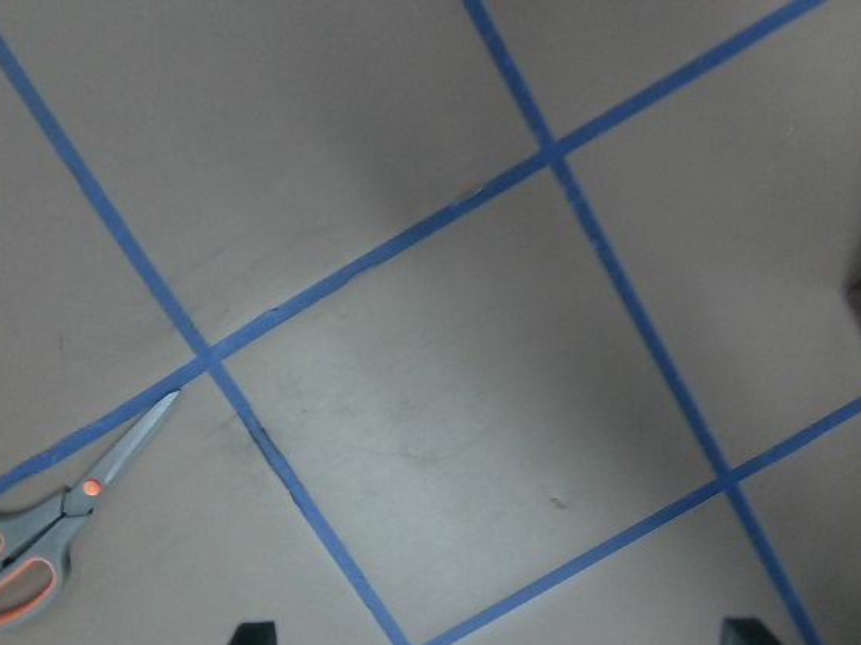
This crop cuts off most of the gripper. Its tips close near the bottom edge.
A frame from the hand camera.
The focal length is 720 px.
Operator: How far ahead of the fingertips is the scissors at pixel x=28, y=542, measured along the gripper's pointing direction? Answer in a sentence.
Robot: Only counting the approach direction, the scissors at pixel x=28, y=542 are forward of the fingertip plane by 28.6 cm.
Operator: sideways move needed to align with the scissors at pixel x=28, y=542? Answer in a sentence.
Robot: Relative to the jaws, the side-to-side position of the scissors at pixel x=28, y=542 is 26.8 cm left.
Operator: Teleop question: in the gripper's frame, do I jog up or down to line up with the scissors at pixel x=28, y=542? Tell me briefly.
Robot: You'd move down.
